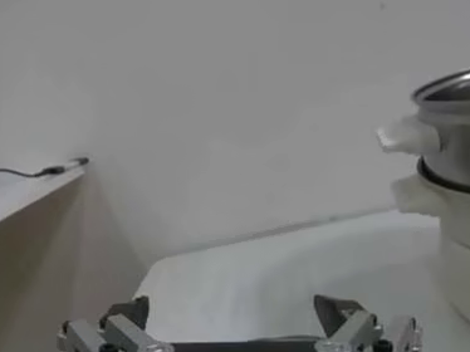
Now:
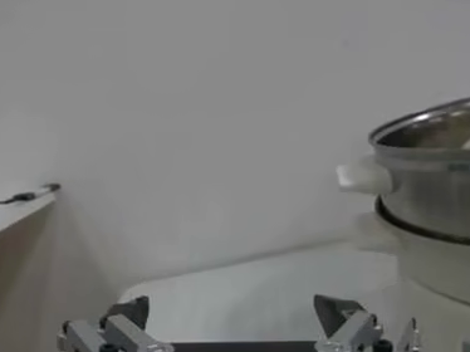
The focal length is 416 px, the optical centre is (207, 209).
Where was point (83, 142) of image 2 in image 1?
[110, 115]
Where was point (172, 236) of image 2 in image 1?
[200, 209]
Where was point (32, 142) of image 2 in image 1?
[59, 116]
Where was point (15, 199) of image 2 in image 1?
[45, 172]
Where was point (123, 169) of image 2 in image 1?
[151, 141]
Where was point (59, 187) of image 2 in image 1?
[88, 161]
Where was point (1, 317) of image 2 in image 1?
[34, 290]
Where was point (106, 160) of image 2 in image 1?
[133, 132]
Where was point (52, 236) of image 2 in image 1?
[81, 210]
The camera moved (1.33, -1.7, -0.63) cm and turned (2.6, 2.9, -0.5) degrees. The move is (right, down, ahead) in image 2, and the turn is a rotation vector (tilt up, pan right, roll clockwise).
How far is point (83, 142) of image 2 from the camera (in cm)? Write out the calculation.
In image 1: (110, 115)
Lens distortion: small
Without the rotation = (110, 115) rotated by (-2.6, -2.9, 0.5) degrees = (89, 133)
Shift in y = 133 - 142 = -9 px, too small to triangulate
Estimated depth ≈ 76.1 cm
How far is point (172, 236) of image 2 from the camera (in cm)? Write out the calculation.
In image 1: (200, 209)
Lens distortion: small
Without the rotation = (200, 209) rotated by (-2.6, -2.9, 0.5) degrees = (179, 228)
Shift in y = 228 - 236 = -8 px, too small to triangulate
Estimated depth ≈ 79.4 cm
